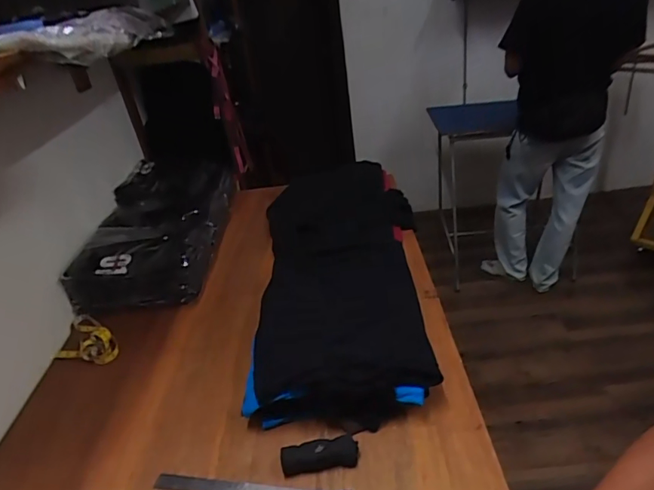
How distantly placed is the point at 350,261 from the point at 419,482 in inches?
21.07

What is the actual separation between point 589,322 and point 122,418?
1.978 meters

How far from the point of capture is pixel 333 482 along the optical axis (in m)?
0.788

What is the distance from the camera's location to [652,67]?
2303mm

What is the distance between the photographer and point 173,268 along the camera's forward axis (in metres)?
1.182

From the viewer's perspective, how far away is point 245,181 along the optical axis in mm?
1809

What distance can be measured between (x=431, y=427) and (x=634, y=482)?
19.75 inches

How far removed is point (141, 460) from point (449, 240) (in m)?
2.163

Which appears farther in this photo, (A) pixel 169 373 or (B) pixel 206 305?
(B) pixel 206 305

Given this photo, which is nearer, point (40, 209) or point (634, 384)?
point (40, 209)

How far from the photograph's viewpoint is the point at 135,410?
951 millimetres

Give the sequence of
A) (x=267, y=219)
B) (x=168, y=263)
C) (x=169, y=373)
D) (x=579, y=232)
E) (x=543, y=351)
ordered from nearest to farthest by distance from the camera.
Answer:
(x=169, y=373) → (x=168, y=263) → (x=267, y=219) → (x=543, y=351) → (x=579, y=232)

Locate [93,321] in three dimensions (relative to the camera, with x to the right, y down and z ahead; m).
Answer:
(-0.565, 0.186, 1.214)

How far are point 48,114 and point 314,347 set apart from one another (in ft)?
3.115

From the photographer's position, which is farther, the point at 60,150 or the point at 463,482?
the point at 60,150

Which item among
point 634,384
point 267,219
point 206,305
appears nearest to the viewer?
point 206,305

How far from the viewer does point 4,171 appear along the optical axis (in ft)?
3.993

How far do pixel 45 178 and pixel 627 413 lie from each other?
2.061 m

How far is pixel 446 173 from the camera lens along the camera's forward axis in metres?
2.681

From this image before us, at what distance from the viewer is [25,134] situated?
1239mm

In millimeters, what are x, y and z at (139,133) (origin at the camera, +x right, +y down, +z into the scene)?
(-653, -389, 1735)

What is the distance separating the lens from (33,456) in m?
0.914

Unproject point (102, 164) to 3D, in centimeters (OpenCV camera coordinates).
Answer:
(-66.7, -24.1, 149.3)
